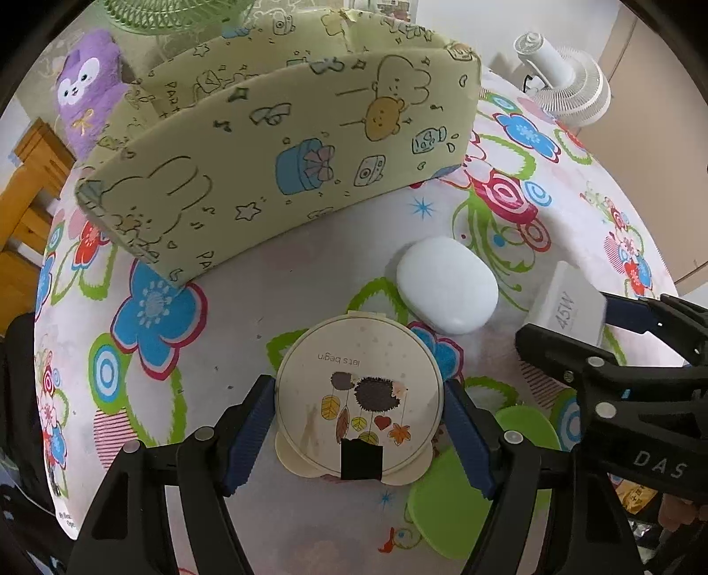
* **depth reading for the round compact near [358, 398]:** 11.0 centimetres
* **the yellow-green printed box near [283, 146] depth:** 9.4 centimetres
* **the point at [143, 170] depth value:** 6.7 centimetres
* **depth to the point at [254, 249]:** 15.1 centimetres
* **the point at [348, 381] distance from viewpoint:** 11.3 centimetres
